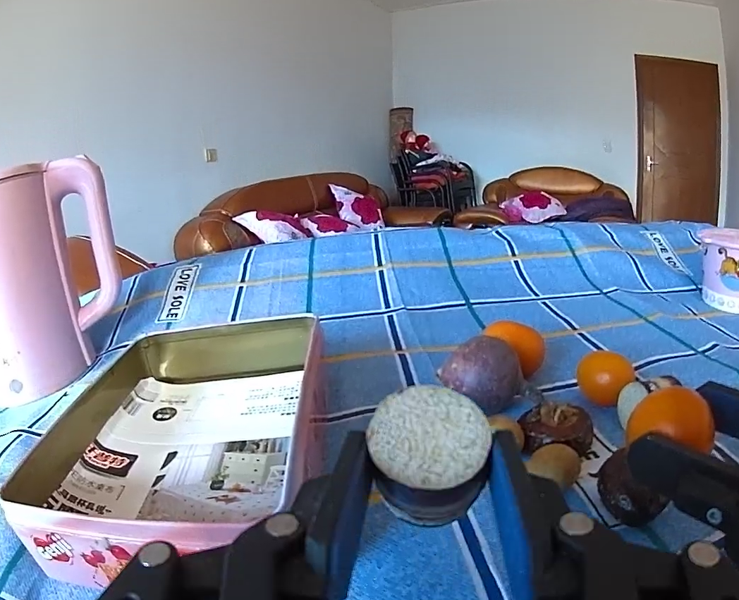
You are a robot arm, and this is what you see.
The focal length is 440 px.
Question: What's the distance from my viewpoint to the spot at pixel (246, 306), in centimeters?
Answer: Approximately 43.5cm.

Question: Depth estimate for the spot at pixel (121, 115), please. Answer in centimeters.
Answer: Approximately 203.8cm.

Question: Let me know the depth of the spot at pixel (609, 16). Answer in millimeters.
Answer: Approximately 3105mm.

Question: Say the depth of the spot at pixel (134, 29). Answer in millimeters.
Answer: Approximately 1936mm.

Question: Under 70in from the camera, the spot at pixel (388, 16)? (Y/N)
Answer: N.

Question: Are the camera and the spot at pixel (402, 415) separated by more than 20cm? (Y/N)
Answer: N.

